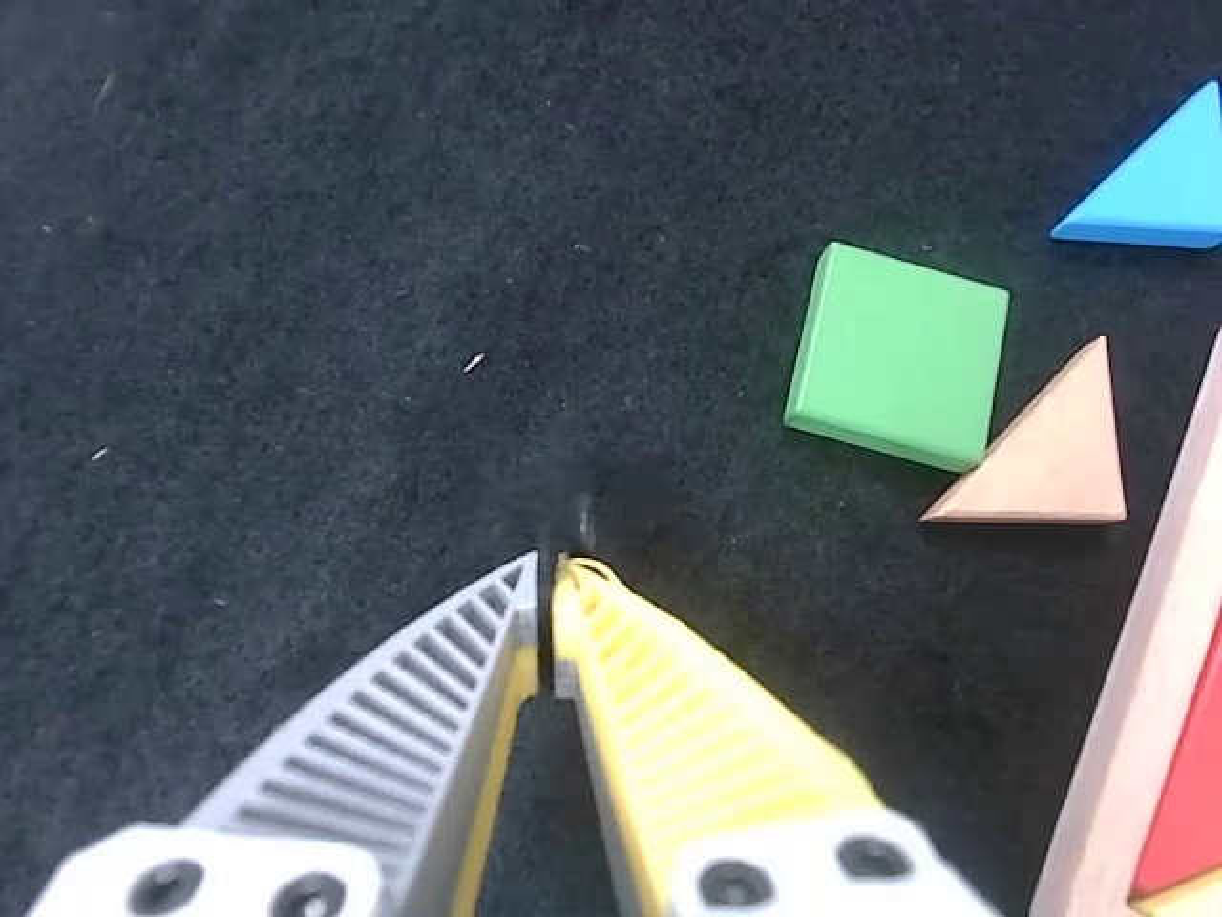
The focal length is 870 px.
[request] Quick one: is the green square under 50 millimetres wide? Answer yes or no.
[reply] Yes
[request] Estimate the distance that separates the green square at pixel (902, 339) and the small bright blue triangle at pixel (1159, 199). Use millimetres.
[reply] About 60 millimetres
